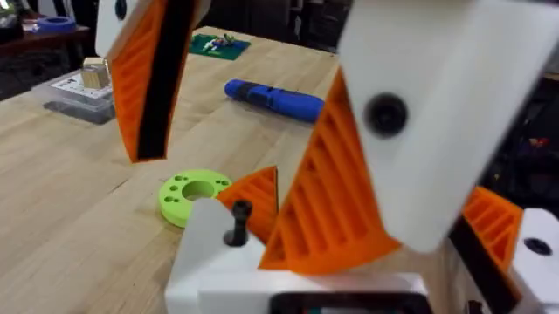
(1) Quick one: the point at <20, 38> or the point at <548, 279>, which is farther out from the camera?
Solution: The point at <20, 38>
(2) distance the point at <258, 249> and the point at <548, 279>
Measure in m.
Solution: 0.086 m
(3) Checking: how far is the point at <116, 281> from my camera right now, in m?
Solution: 0.292 m
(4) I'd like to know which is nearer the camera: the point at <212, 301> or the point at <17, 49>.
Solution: The point at <212, 301>
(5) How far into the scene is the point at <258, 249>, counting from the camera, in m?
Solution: 0.092 m
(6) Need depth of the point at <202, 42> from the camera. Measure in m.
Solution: 0.871 m
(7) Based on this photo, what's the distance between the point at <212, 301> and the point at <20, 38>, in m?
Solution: 1.427 m
